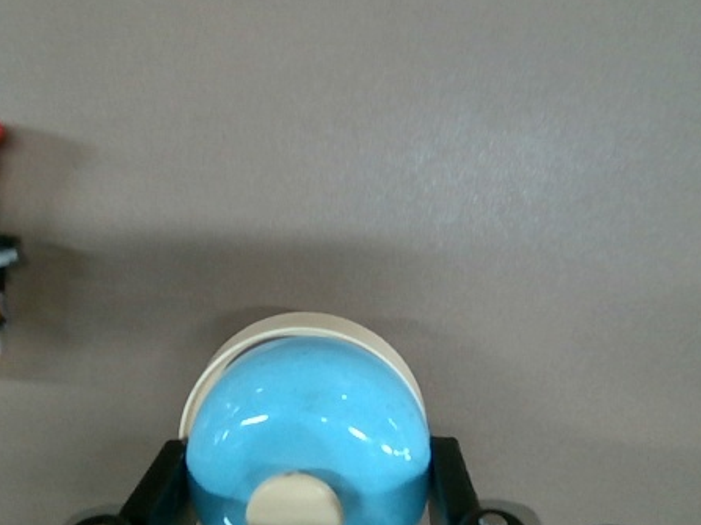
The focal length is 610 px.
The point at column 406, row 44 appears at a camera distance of 184 millimeters.
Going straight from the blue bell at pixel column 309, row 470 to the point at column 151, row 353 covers 85 millimeters.
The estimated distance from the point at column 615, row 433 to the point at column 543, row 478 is 27 millimeters.
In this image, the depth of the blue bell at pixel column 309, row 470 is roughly 127 millimeters.
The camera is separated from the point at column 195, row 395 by 158 millimeters.
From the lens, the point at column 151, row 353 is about 191 millimeters away.
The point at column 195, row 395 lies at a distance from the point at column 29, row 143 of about 97 millimeters.
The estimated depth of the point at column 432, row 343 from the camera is 191 millimeters.
